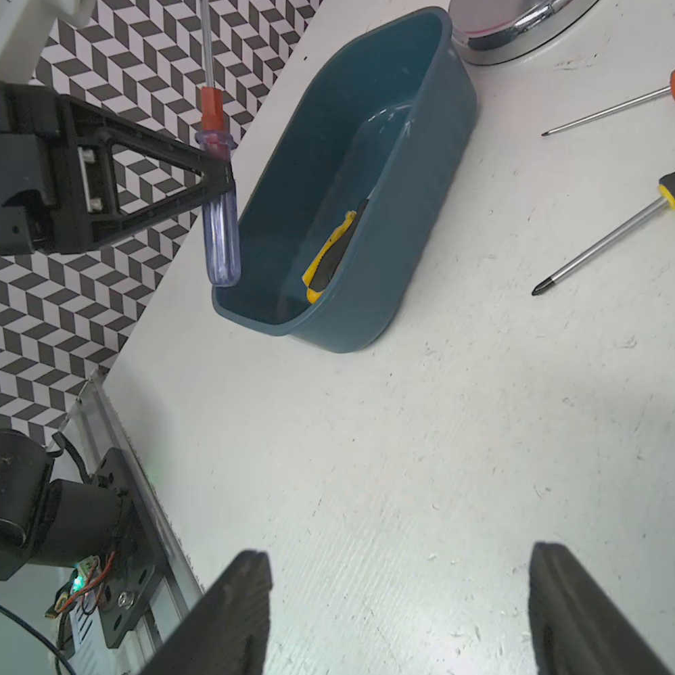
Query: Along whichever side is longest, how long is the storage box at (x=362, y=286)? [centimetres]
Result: about 22.9 cm
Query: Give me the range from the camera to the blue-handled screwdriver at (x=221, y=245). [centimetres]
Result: about 26.6 cm
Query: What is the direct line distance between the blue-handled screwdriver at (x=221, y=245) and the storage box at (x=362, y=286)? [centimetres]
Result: about 8.6 cm
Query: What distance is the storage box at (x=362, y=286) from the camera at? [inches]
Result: about 10.5 in
